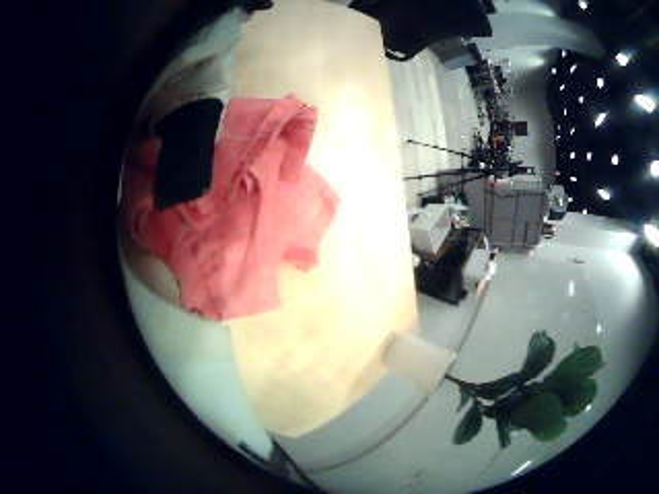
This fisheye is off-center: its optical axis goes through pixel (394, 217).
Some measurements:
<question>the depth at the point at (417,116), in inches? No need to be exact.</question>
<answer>67 inches.</answer>
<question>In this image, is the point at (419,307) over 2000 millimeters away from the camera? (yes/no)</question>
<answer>No.</answer>
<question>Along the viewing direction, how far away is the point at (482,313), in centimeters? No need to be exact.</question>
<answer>104 centimeters.</answer>
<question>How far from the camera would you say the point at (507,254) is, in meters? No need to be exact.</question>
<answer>1.66 meters.</answer>
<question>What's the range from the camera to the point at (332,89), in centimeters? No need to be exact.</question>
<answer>23 centimeters.</answer>
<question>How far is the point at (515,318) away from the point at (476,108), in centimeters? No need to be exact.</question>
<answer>560 centimeters.</answer>
